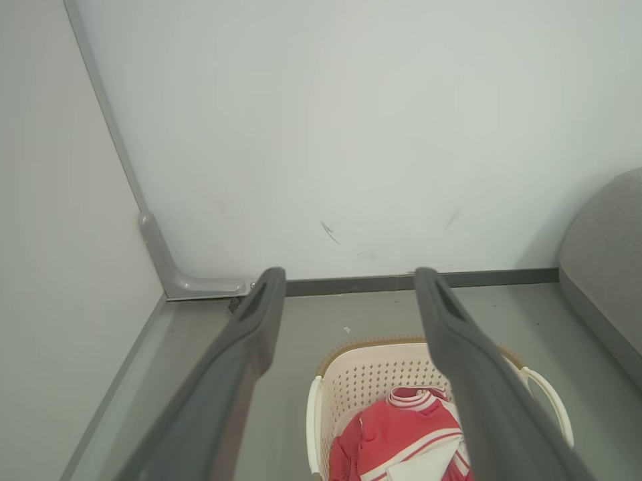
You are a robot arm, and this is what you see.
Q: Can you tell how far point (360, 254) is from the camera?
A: The depth is 0.722 meters.
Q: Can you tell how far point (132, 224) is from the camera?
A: The depth is 0.598 meters.
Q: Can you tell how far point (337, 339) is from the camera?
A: The depth is 0.665 meters.
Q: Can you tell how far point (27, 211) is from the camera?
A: The depth is 0.398 meters.
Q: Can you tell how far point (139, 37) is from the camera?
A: The depth is 0.489 meters.
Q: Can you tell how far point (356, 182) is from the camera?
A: The depth is 0.618 meters.
